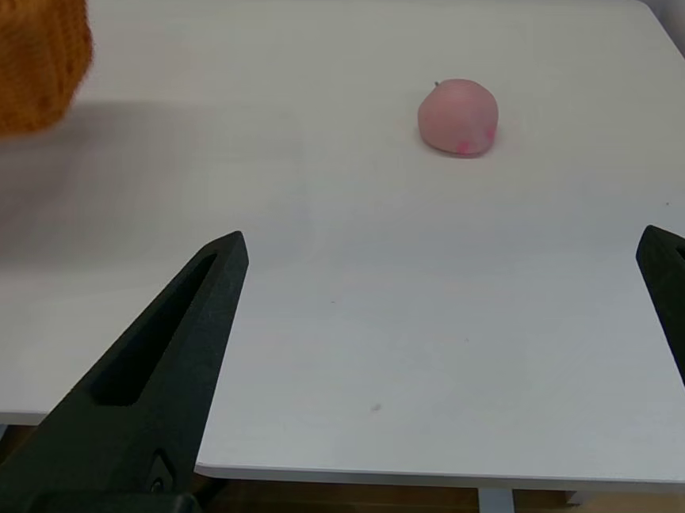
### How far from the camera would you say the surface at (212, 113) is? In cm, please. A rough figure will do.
47

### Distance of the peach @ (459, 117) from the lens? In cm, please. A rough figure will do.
39

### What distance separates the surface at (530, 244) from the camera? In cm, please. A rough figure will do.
33

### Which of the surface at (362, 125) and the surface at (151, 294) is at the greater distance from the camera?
surface at (362, 125)

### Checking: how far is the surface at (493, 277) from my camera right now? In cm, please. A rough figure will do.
32

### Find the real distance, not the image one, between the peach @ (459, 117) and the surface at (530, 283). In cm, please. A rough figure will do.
15

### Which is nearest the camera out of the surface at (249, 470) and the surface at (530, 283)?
surface at (249, 470)

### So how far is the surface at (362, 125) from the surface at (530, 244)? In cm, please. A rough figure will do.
19

